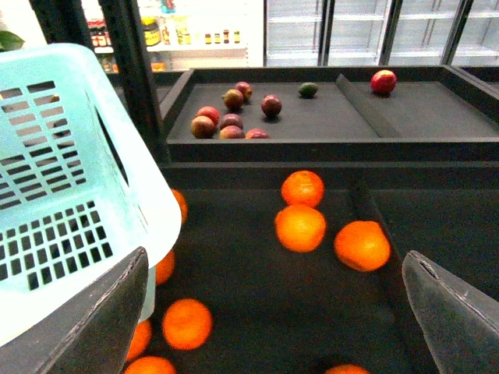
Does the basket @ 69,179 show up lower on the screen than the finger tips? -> Nope.
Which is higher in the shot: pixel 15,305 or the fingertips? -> In the shot, the fingertips appear higher than pixel 15,305.
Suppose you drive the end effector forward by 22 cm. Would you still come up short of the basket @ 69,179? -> Yep
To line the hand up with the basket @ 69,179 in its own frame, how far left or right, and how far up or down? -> Go 25.1 cm to the left and 12.5 cm down.
